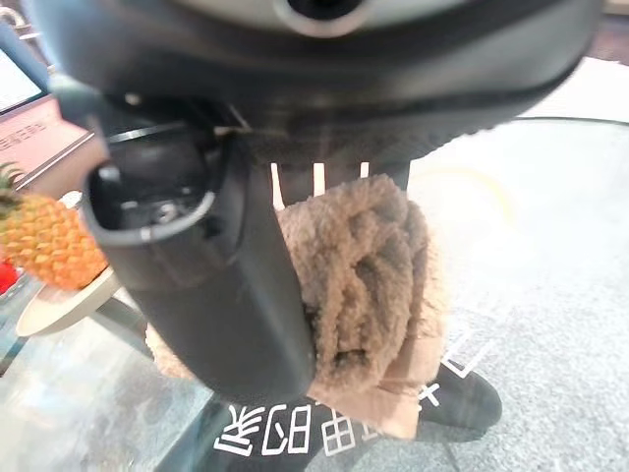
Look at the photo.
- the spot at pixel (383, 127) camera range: 6.0 centimeters
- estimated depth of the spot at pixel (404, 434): 9.3 centimeters
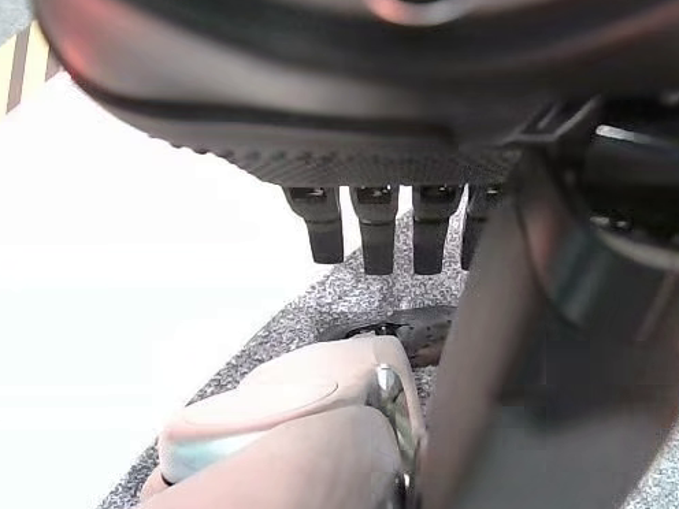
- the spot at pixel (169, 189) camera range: 53.1 centimeters
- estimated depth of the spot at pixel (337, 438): 10.9 centimeters
